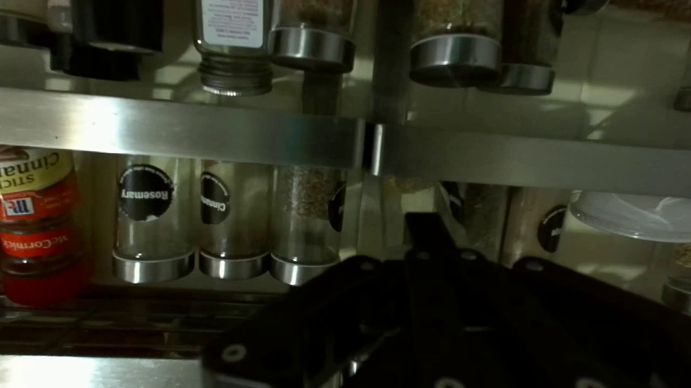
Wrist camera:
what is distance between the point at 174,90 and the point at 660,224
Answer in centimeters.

~29.2 centimeters.

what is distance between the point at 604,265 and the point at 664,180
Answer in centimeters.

~12.1 centimeters.

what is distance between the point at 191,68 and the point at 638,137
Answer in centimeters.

~31.3 centimeters.

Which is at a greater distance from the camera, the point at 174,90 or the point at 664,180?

The point at 174,90.

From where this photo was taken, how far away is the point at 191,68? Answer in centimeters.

~25.1 centimeters.

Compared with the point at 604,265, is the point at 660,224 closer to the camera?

Yes.

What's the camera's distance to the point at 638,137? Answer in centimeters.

~28.5 centimeters.

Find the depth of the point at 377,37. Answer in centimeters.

~25.6 centimeters.

